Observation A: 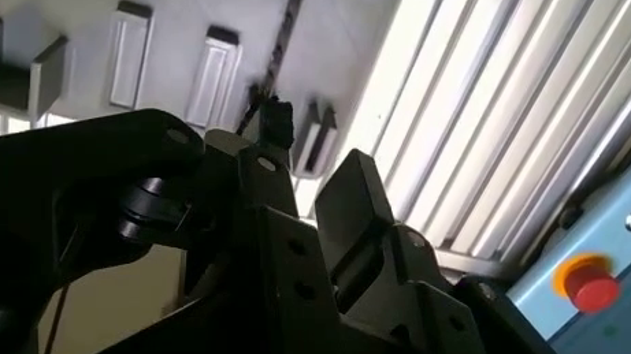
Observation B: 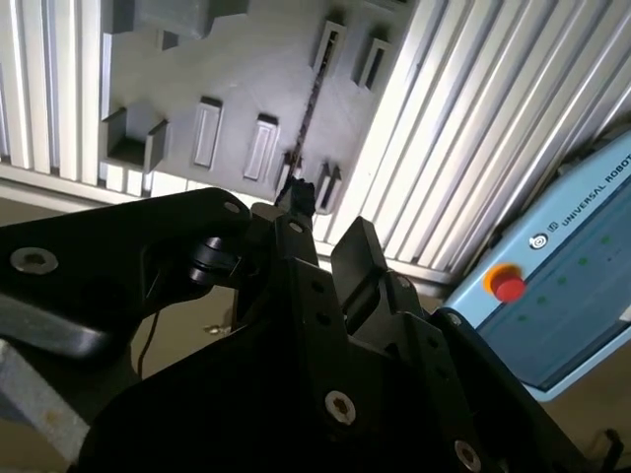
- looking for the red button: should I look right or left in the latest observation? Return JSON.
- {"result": "right"}
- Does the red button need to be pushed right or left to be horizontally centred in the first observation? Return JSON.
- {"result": "left"}
